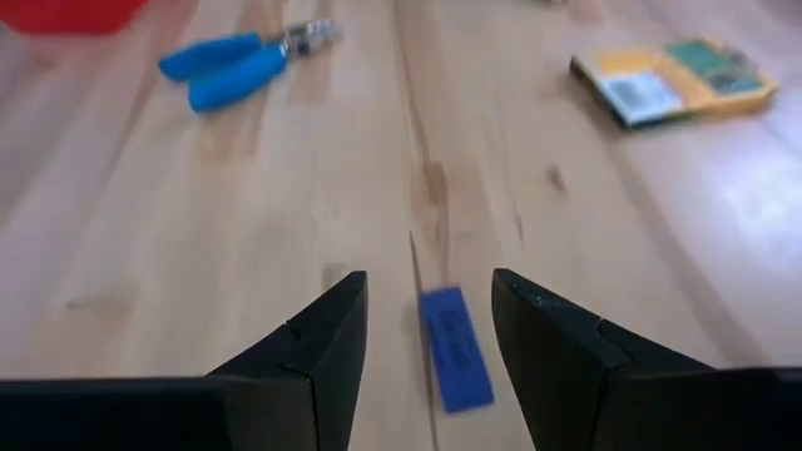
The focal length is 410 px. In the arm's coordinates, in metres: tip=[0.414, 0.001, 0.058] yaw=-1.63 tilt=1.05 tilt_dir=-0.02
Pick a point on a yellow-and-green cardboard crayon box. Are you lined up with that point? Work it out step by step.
Yellow-and-green cardboard crayon box: pixel (689, 79)
Spot straight below the gripper: (439, 381)
Offset right in the image ≈ 0.176 m
Offset up in the image ≈ 0.187 m
Image right, in the arm's axes = (cos(yaw), sin(yaw)) = (cos(-1.63), sin(-1.63)) = (-0.059, -0.998)
Image up, in the arm's axes = (-sin(yaw), cos(yaw)) = (0.998, -0.059)
Move = offset right * image right + offset up * image up = 0.176 * (-0.059, -0.998) + 0.187 * (0.998, -0.059) = (0.176, -0.187) m
New position = tip + move = (0.414, 0.001) + (0.176, -0.187) = (0.590, -0.186) m
Length of the move = sqrt(0.176^2 + (-0.187)^2) = 0.257 m
Lined up (within 0.02 m)? 0.257 >= 0.02, so no
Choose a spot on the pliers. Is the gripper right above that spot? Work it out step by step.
Pliers: pixel (223, 64)
Spot straight below the gripper: (439, 381)
Offset right in the image ≈ -0.147 m
Offset up in the image ≈ 0.231 m
Image right, in the arm's axes = (cos(yaw), sin(yaw)) = (cos(-1.63), sin(-1.63)) = (-0.059, -0.998)
Image up, in the arm's axes = (-sin(yaw), cos(yaw)) = (0.998, -0.059)
Move = offset right * image right + offset up * image up = -0.147 * (-0.059, -0.998) + 0.231 * (0.998, -0.059) = (0.239, 0.133) m
New position = tip + move = (0.414, 0.001) + (0.239, 0.133) = (0.653, 0.134) m
Length of the move = sqrt(0.239^2 + 0.133^2) = 0.274 m
Lined up (within 0.02 m)? 0.274 >= 0.02, so no
